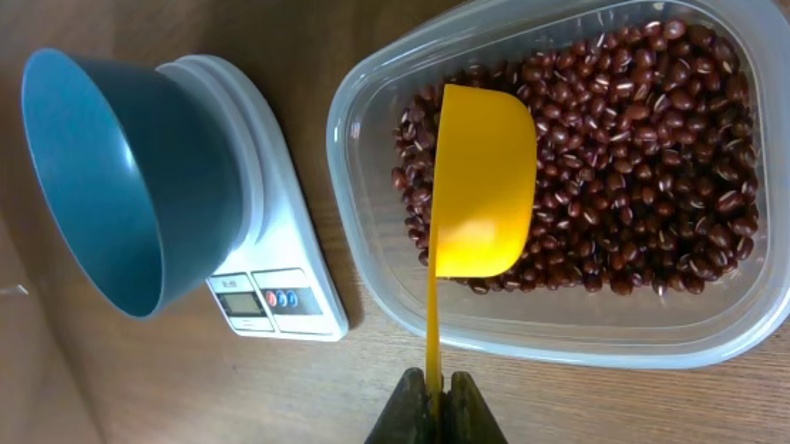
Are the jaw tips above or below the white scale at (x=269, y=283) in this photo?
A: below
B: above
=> A
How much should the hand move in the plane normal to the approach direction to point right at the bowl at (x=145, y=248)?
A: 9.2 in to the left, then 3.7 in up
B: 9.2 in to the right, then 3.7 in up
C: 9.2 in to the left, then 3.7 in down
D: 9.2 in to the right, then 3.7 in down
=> C
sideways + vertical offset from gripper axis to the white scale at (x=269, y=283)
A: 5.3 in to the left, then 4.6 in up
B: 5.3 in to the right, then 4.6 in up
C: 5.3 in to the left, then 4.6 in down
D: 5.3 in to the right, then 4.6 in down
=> C
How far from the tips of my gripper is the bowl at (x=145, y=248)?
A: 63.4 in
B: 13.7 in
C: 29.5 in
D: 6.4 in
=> B
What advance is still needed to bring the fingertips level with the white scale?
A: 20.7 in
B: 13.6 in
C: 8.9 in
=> C
